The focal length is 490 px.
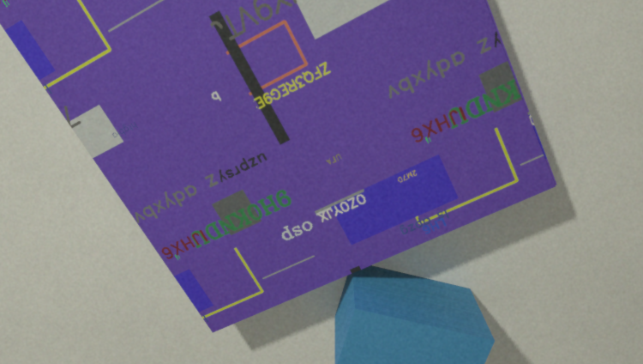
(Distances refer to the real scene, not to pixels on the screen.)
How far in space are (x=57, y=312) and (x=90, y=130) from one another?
105 mm

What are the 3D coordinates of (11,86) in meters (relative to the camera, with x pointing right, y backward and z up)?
(-0.129, -0.200, 0.040)

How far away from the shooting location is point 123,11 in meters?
0.173

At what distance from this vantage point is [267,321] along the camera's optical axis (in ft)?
0.777

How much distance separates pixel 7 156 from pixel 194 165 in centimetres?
8.9

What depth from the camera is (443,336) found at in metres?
0.193

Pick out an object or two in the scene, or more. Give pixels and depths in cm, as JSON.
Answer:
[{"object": "book", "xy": [279, 113], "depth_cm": 18.5}, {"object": "block", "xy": [409, 329], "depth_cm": 19.2}]

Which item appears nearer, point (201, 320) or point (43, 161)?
point (43, 161)

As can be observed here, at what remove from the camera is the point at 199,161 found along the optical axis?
192 millimetres

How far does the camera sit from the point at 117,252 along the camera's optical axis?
8.89 inches

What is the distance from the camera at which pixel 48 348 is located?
24.6 centimetres

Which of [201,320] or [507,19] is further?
[201,320]

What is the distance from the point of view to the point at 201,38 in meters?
0.176

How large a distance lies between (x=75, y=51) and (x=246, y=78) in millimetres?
64

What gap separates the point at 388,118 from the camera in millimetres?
184

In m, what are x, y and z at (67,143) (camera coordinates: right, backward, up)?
(-0.110, -0.208, 0.016)

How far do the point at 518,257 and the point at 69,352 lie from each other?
0.225 metres
